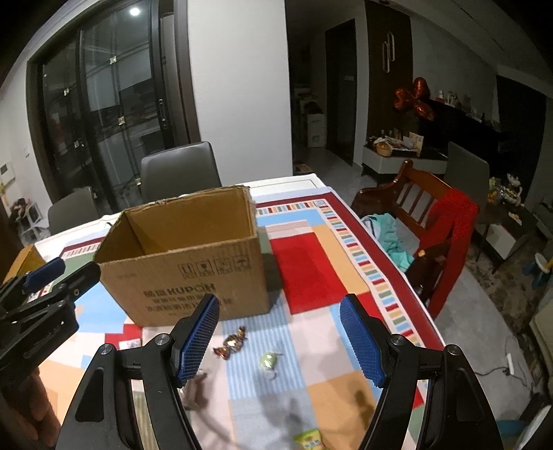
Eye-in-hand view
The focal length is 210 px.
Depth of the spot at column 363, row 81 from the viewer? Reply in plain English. The range from the camera to the spot at column 363, row 81 is 183.5 cm.
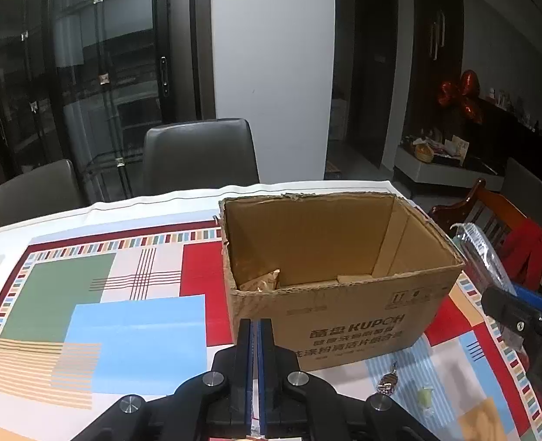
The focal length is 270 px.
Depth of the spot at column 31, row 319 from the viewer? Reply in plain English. The range from the camera to the spot at column 31, row 319 is 29.2 cm.
